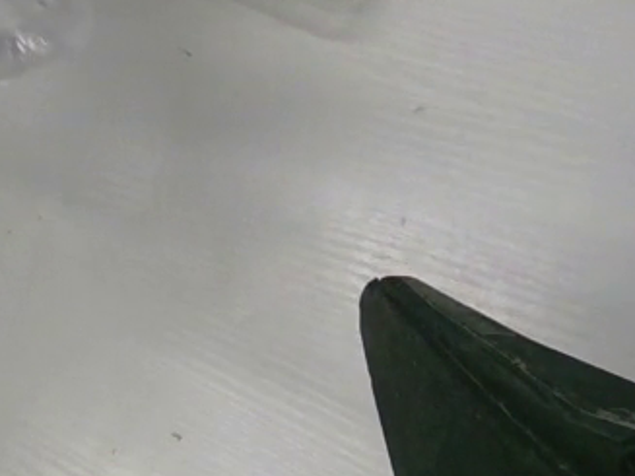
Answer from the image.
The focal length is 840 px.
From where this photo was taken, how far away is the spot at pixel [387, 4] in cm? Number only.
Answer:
36.7
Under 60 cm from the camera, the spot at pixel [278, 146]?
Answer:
yes
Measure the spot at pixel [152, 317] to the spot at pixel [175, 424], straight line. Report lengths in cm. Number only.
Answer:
4.5
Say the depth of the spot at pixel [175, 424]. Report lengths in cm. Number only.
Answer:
34.2
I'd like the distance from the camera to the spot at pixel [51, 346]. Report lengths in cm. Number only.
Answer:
36.0
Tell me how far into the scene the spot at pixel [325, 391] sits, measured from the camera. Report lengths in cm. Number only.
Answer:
33.5
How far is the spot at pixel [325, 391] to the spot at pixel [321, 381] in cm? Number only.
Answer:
0.4
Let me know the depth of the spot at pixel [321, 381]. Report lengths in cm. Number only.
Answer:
33.6
